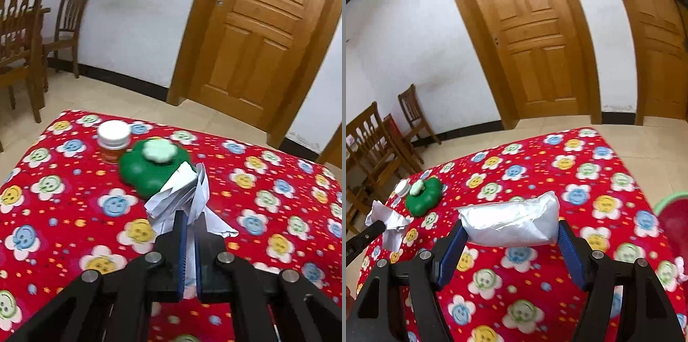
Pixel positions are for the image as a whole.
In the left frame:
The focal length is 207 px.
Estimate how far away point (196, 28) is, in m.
1.27
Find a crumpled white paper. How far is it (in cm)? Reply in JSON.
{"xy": [185, 197], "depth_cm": 13.5}
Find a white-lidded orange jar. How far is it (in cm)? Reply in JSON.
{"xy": [113, 140], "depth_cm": 23.0}
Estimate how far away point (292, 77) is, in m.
1.38
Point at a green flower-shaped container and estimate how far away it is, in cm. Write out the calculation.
Location: (151, 167)
Edges: (127, 184), (173, 143)
Size in the image = √((173 − 127)² + (184 − 143)²) = 62 px
Real size ≈ 7.2 cm
Depth = focal length × real size / size in the image = 207 × 7.2 / 62 = 24.0 cm
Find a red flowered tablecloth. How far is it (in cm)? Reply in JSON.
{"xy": [60, 210], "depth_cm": 18.1}
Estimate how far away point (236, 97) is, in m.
1.65
